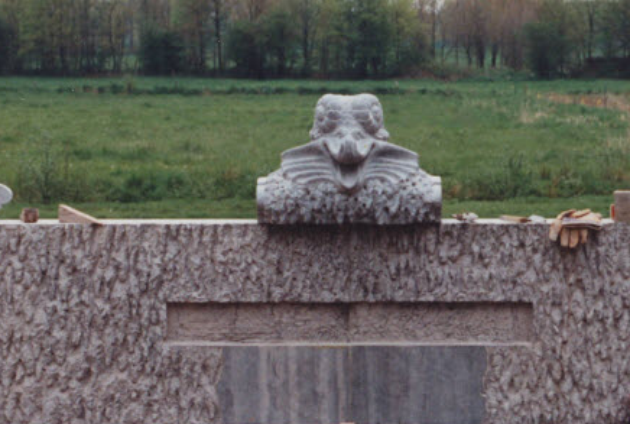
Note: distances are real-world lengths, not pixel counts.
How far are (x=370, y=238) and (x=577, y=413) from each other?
1.26m

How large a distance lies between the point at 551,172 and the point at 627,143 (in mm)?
3386

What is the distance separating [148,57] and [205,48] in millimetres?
1569

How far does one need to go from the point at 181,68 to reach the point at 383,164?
29.0 metres

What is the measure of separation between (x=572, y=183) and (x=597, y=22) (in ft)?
65.0

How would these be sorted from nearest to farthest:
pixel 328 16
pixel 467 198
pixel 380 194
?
1. pixel 380 194
2. pixel 467 198
3. pixel 328 16

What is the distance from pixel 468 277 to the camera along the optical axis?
5919 mm

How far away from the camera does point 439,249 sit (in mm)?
5917

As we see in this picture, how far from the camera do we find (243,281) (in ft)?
19.5

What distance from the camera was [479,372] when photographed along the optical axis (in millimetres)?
5969

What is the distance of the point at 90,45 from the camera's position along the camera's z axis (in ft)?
116

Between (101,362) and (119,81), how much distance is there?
90.5 ft

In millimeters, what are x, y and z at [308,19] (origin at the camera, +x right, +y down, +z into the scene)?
(-166, -5008, 33806)

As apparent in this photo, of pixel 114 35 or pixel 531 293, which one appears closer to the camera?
pixel 531 293

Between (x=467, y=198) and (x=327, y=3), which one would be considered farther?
(x=327, y=3)

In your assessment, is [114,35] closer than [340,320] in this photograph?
No

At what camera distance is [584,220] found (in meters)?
5.79

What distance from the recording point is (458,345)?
235 inches

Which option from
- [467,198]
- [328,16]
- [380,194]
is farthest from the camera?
[328,16]

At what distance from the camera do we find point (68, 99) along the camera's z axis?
30715mm

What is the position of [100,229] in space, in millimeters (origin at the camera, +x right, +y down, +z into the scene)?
(-980, 80, 5919)

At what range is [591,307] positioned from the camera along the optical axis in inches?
233

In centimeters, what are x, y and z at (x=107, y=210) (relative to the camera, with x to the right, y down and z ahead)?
(-282, -2, 1764)
